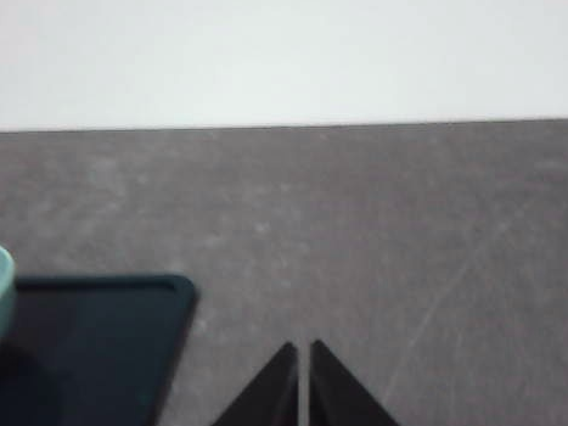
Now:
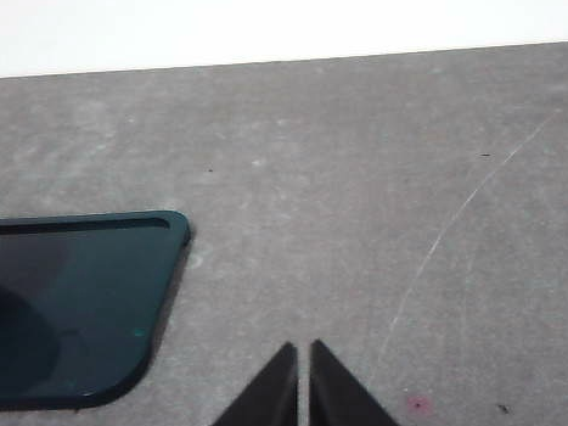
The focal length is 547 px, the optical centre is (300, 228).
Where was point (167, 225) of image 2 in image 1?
[173, 290]
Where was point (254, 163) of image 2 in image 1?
[258, 228]
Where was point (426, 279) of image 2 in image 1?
[417, 353]
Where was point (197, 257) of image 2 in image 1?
[201, 322]
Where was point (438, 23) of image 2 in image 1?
[435, 97]
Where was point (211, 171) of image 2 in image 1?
[216, 234]
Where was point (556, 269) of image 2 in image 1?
[540, 348]
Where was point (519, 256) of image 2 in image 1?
[506, 333]
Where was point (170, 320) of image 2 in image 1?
[174, 385]
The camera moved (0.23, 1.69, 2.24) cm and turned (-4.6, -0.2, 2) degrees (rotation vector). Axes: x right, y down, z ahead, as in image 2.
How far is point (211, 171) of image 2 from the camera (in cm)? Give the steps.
Match in image 1: (216, 234)
Lens distortion: small
Corrected for the turn = (216, 234) rotated by (4.6, 0.2, -2) degrees = (217, 193)
Shift in y = 193 - 171 = 22 px
Pixels from centre = 193 - 228 = -35 px
Depth = (focal length × move down - pixels from centre × move ahead) / shift = (547 × 1.69 - (-35) × 2.24) / 22 = (924.43 - (-78.4)) / 22 = 1002.83 / 22 = 45.6 cm
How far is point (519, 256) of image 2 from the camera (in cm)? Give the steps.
Match in image 1: (506, 333)
Lens distortion: small
Corrected for the turn = (506, 333) rotated by (4.6, 0.2, -2) degrees = (509, 281)
Shift in y = 281 - 256 = 25 px
Pixels from centre = 281 - 228 = 53 px
Depth = (focal length × move down - pixels from centre × move ahead) / shift = (547 × 1.69 - 53 × 2.24) / 25 = (924.43 - 118.72) / 25 = 805.71 / 25 = 32.2 cm
